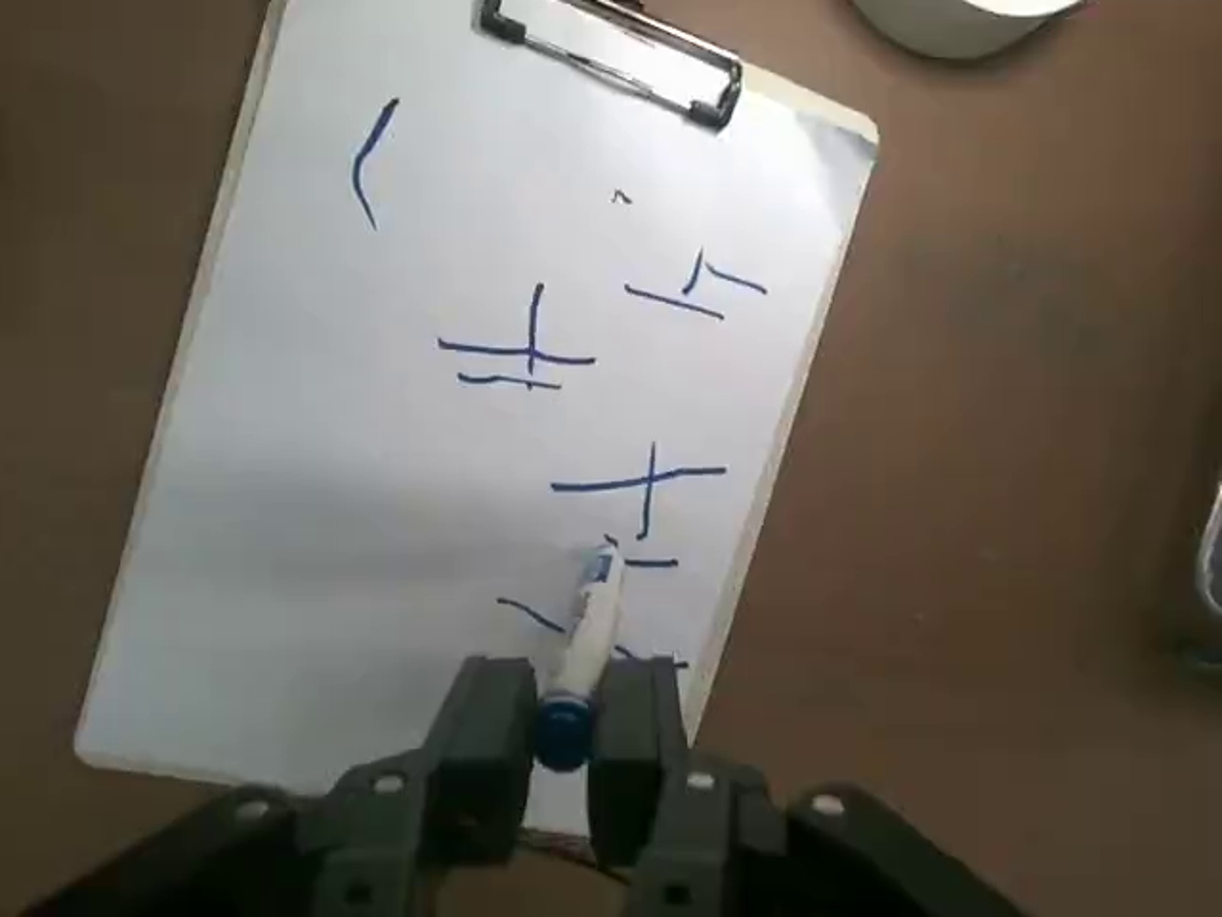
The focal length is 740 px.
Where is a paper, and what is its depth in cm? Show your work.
Location: (506, 310)
Edges: (180, 354), (754, 526)
Apparent size = √((754 − 180)² + (526 − 354)²) = 599 px
Actual size ≈ 21.8 cm
Depth = focal length × actual size / apparent size = 740 × 21.8 / 599 = 26.9 cm
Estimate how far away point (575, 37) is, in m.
0.26
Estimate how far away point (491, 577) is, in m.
0.28
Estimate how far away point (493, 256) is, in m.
0.26
